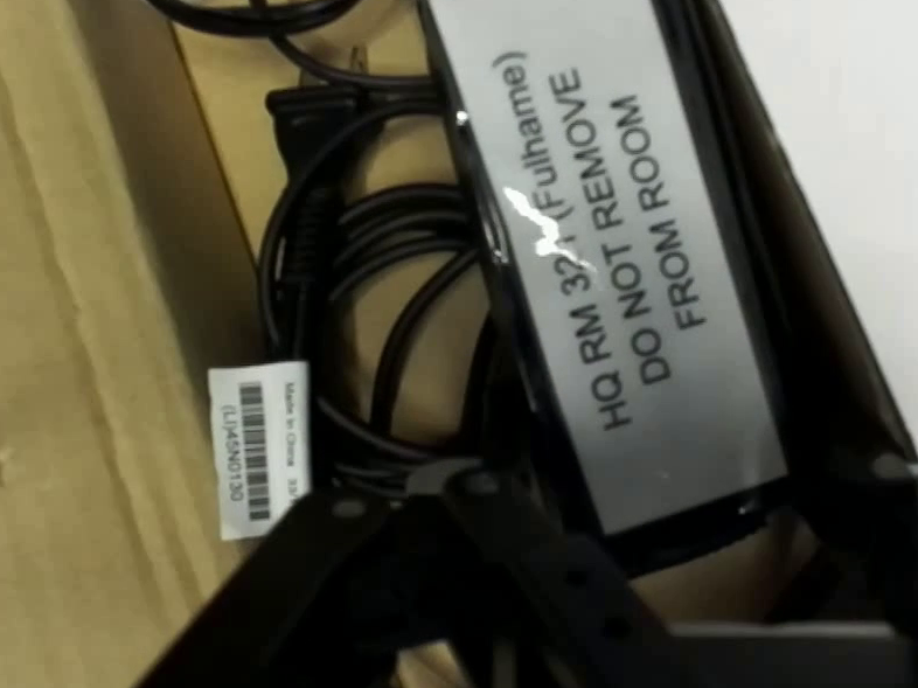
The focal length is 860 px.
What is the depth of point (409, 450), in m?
0.192
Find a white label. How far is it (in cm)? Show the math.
Location: (553, 41)
Opposite edges: (514, 266), (712, 207)
Size in pixels = √((712 - 514)² + (266 - 207)²) = 207 px
Physical size ≈ 3.6 cm
Distance = focal length × physical size / size in pixels = 860 × 3.6 / 207 = 15.0 cm
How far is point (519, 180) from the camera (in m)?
0.146
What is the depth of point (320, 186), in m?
0.203
